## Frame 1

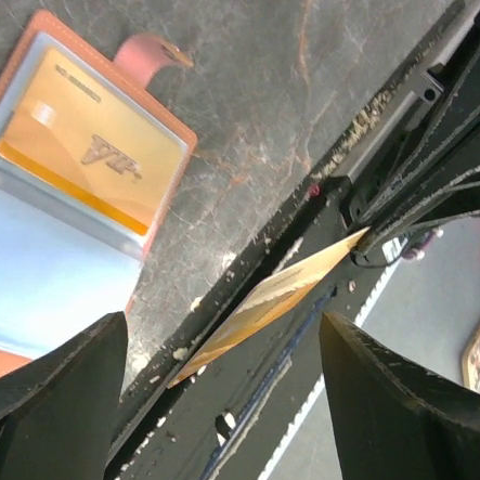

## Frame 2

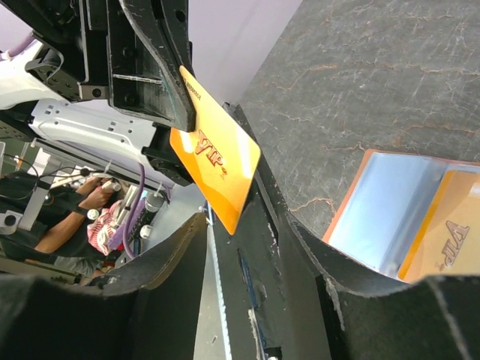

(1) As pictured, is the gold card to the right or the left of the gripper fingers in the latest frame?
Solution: right
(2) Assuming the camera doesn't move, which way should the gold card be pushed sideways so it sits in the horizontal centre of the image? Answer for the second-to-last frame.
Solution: right
